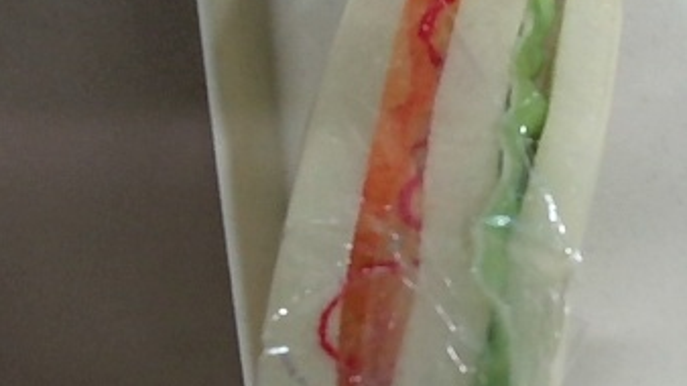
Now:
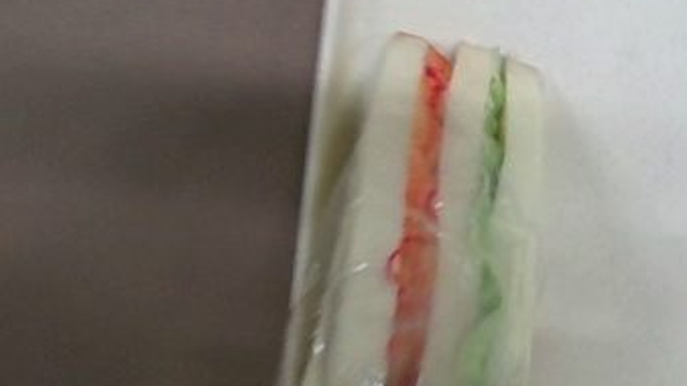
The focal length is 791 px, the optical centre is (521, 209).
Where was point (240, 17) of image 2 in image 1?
out of view
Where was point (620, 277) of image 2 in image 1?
[677, 165]
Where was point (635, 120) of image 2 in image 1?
out of view
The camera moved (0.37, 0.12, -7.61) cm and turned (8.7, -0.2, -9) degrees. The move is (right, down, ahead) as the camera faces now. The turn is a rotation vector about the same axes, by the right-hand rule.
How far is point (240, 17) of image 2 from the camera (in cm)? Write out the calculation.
In image 1: out of view, so can't triangulate
Depth ≈ 25.1 cm
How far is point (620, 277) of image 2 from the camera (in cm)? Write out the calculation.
In image 1: (677, 165)
Lens distortion: small
With the camera's turn undone = (677, 165) rotated by (-8.7, 0.2, 9) degrees = (676, 310)
Parallax in x = 676 − 620 = 56 px
Pixels from centre = 676 − 521 = 155 px
Depth = (focal length × move right − pixels from centre × move ahead) / parallax = (791 × 0.37 − 155 × (-7.61)) / 56 = (292.67 − (-1179.55)) / 56 = 1472.22 / 56 = 26.3 cm
